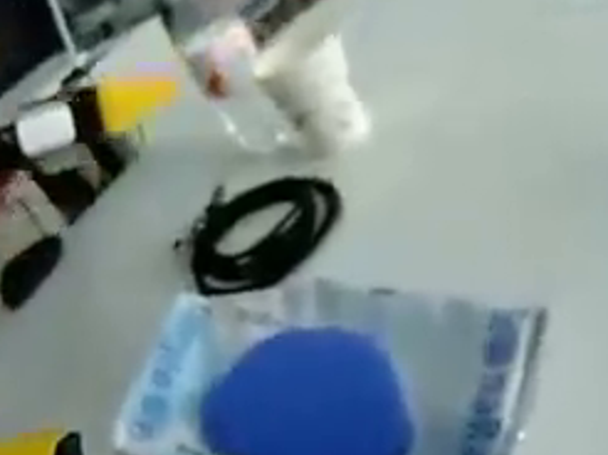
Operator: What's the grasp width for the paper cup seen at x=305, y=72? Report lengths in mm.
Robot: about 55 mm
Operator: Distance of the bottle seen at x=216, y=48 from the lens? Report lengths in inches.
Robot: about 15 in
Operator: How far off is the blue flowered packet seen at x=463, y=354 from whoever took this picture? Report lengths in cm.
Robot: about 20 cm
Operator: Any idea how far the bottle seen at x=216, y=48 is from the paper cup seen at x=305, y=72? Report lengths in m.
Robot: about 0.09 m
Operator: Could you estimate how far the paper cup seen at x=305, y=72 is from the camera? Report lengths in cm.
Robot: about 35 cm
